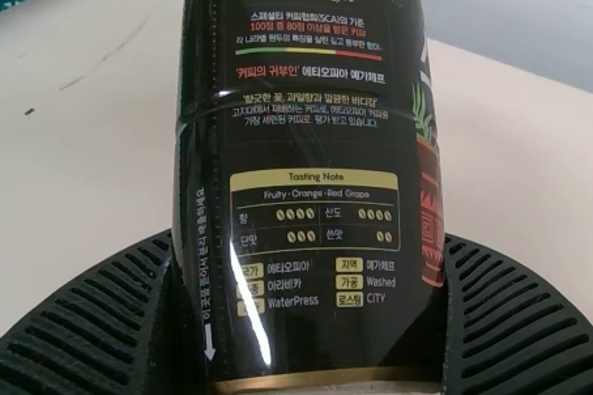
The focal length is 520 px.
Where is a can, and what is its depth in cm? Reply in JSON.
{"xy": [308, 229], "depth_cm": 9.4}
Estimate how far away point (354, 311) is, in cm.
9.3
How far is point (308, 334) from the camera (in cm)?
9.0
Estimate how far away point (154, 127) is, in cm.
32.4
